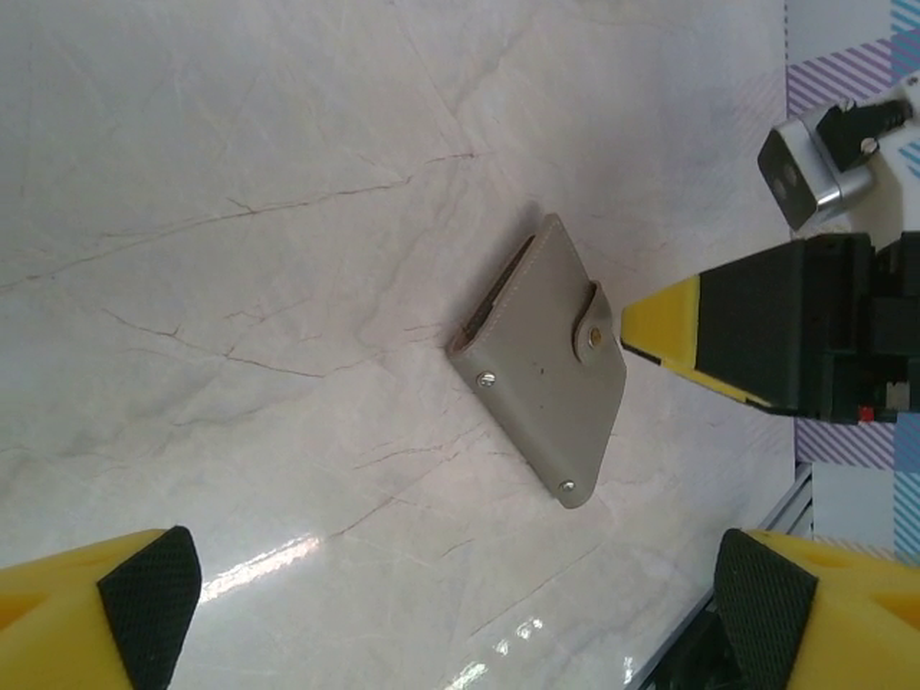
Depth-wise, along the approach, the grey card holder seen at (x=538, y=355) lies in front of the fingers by 0.14 m.
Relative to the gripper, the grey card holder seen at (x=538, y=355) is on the right.
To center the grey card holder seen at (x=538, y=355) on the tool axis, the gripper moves 0.03 m right and 0.03 m down.
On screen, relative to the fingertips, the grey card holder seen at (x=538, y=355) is higher.
